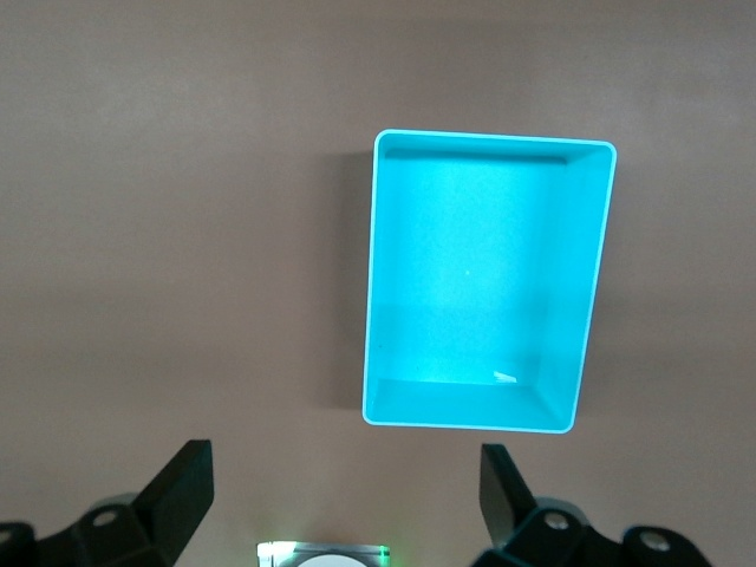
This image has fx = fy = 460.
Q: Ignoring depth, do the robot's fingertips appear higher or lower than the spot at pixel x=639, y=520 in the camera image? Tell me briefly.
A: In the camera image, the robot's fingertips appear higher than the spot at pixel x=639, y=520.
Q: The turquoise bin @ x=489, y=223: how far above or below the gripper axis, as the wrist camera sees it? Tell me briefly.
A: A correction of 3.5 inches up.
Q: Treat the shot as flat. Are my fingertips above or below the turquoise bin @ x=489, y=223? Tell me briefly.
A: In the shot, the fingertips are below the turquoise bin @ x=489, y=223.
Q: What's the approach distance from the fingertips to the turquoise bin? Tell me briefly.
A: Approx. 16.1 inches.
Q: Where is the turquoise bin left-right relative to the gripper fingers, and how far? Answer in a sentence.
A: That's 5.8 inches right.
